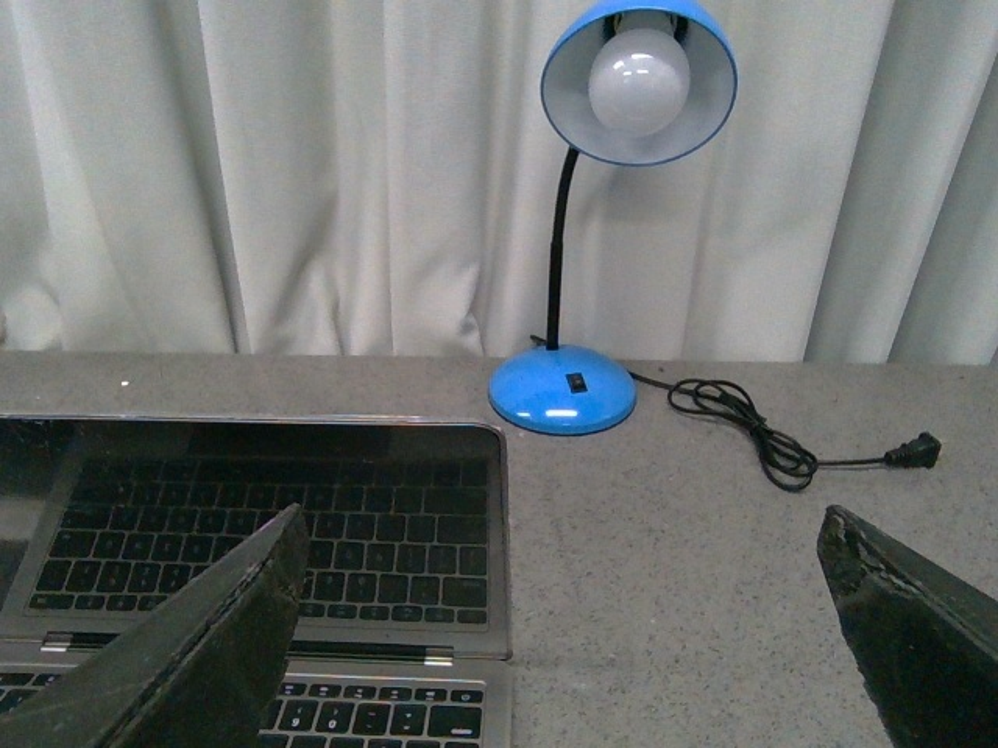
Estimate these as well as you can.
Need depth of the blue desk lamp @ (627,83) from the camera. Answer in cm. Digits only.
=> 36.2
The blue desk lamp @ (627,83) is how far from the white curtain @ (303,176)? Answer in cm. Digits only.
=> 35.3
